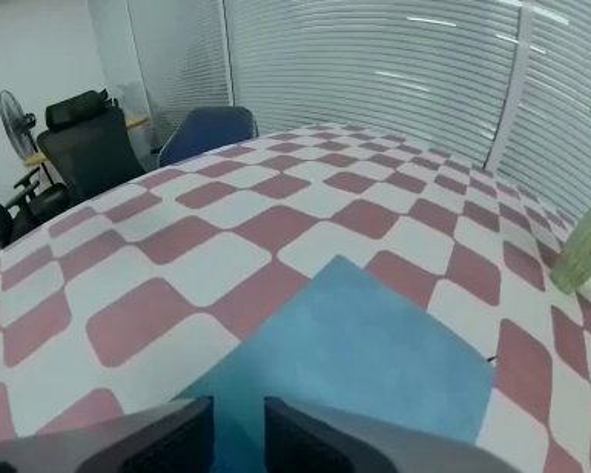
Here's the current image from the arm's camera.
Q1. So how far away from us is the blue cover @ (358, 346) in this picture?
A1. 15.1 cm.

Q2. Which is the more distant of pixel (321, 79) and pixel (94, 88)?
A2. Pixel (94, 88).

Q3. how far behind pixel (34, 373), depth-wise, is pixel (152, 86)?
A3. 138.8 cm.

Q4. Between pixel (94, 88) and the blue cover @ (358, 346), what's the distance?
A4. 337.3 cm.

